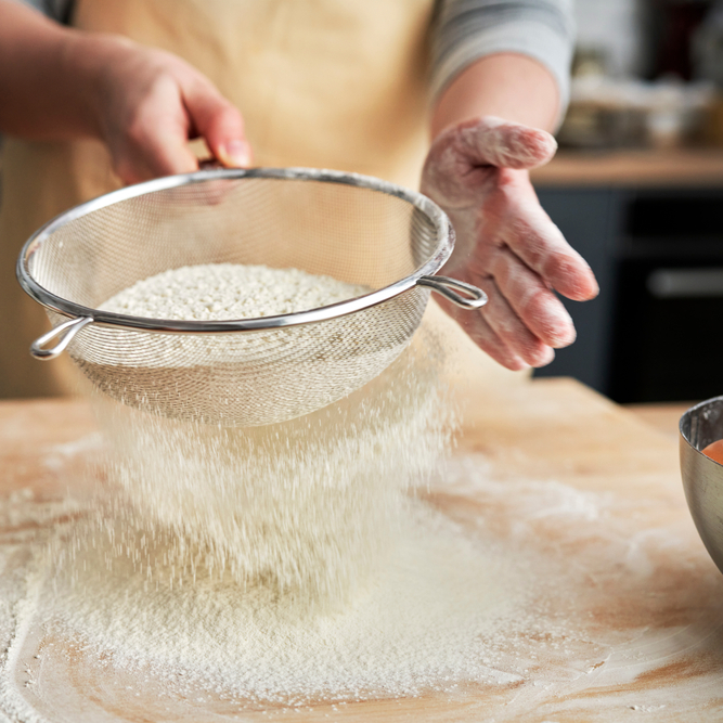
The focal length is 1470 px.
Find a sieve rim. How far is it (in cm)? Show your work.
Location: (237, 323)
Edge pixels: (16, 271), (452, 235)
Size in the image = √((452 - 16)² + (271 - 235)²) = 437 px
Physical size ≈ 20.3 cm
Depth = focal length × physical size / size in the image = 1470 × 20.3 / 437 = 68.3 cm
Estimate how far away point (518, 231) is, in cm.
69.9
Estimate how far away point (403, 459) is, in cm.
74.9
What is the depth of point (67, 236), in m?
0.781
